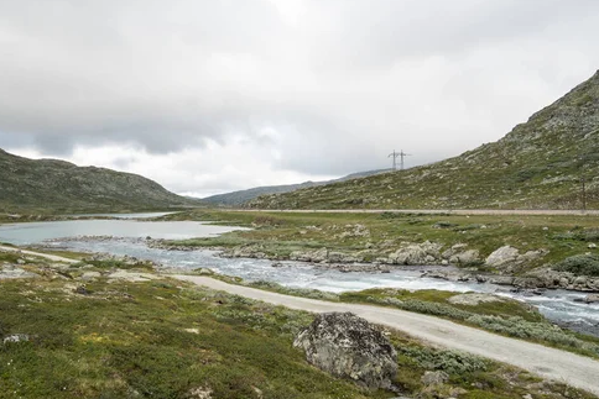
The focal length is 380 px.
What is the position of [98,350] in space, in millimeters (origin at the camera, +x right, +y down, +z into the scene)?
(-10751, 8093, 19587)

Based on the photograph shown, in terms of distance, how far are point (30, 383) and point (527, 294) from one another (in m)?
58.8

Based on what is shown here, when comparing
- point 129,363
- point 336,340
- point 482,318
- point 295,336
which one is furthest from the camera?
point 482,318

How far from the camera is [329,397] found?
2039cm

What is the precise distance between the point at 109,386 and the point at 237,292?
35.5m

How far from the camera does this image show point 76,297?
3160 cm

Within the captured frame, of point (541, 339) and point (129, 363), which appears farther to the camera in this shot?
point (541, 339)

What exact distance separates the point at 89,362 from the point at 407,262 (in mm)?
70639

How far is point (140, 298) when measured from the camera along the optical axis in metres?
39.0

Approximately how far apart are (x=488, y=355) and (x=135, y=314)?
28.1m

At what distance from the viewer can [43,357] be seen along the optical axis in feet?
57.3

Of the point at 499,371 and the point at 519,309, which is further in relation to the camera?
the point at 519,309

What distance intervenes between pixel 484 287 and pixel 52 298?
57.4m

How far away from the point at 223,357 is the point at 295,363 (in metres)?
4.73

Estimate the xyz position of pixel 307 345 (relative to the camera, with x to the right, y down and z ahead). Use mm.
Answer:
(533, 10642, 27550)

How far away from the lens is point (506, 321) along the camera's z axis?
39.0m

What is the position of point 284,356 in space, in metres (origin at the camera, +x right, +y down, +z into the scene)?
(-1.09, 10.69, 25.60)

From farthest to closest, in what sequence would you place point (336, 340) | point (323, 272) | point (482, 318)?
point (323, 272)
point (482, 318)
point (336, 340)

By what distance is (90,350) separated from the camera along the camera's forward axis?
19.5 metres

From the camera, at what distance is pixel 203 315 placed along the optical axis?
116ft

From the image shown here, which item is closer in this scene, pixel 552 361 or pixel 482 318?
pixel 552 361

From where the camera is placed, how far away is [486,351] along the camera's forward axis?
31.7 meters

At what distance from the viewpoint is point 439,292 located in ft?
175
